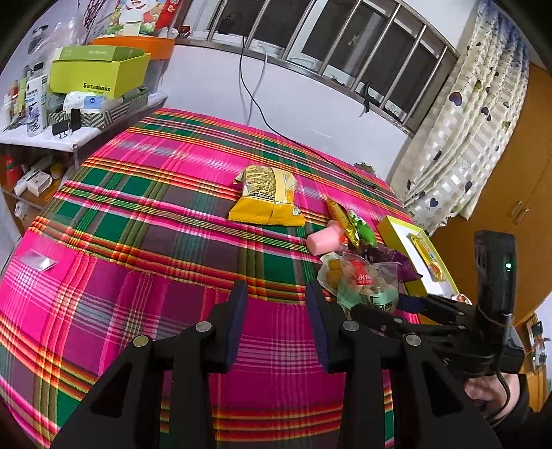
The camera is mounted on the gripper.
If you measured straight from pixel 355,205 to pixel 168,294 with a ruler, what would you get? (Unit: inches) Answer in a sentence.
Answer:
As the crow flies, pixel 355,205 to pixel 168,294 is 15.1 inches.
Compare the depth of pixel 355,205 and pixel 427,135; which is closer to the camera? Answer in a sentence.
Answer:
In the depth comparison of pixel 355,205 and pixel 427,135, the closer one is pixel 355,205.
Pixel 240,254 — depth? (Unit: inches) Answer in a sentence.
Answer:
In camera coordinates, pixel 240,254 has a depth of 8.9 inches.
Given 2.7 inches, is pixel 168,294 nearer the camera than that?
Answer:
no
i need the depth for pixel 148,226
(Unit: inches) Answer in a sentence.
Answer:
The range from the camera to pixel 148,226 is 7.9 inches.
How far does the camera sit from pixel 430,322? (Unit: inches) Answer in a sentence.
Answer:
Along the camera's viewing axis, pixel 430,322 is 9.0 inches out.
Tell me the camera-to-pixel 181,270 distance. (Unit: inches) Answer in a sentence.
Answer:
Pixel 181,270 sits 7.3 inches from the camera.
